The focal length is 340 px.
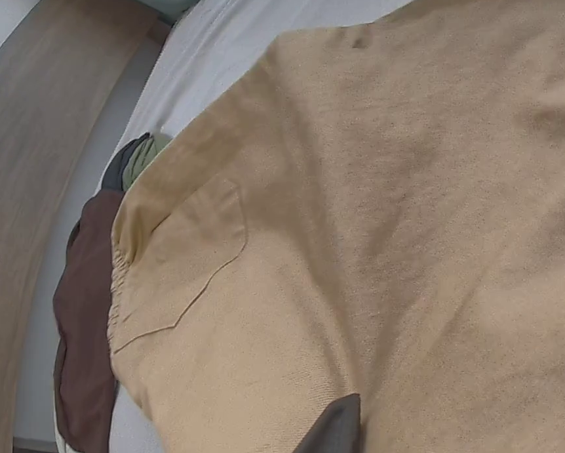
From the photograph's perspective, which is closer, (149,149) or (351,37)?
(351,37)

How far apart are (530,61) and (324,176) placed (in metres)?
0.115

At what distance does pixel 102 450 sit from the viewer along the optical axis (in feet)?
1.225

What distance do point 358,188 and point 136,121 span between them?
33.57 inches

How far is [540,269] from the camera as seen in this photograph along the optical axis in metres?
0.087

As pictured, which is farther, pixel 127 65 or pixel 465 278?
pixel 127 65

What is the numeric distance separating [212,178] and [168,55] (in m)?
0.875

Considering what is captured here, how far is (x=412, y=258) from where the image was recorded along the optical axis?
128mm

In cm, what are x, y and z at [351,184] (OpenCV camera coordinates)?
(3.1, -1.9, 15.3)

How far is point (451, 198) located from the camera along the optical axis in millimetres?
128

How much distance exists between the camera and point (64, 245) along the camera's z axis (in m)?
0.887

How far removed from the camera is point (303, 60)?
0.204m

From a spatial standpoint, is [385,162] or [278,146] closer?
[385,162]

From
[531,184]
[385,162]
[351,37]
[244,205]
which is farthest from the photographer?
[244,205]

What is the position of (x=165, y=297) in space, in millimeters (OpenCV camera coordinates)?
(-103, 60, 297)

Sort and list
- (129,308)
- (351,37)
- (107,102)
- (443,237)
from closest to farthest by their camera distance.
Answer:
(443,237), (351,37), (129,308), (107,102)

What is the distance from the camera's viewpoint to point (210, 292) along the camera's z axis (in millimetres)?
251

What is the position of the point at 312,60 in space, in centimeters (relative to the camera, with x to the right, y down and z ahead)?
(1.5, -10.4, 20.0)

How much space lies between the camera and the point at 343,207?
0.496 feet

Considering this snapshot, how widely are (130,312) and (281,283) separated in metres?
0.208

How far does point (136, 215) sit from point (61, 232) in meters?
0.744

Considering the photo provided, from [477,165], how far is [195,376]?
0.204 metres

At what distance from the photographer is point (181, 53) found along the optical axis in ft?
2.616
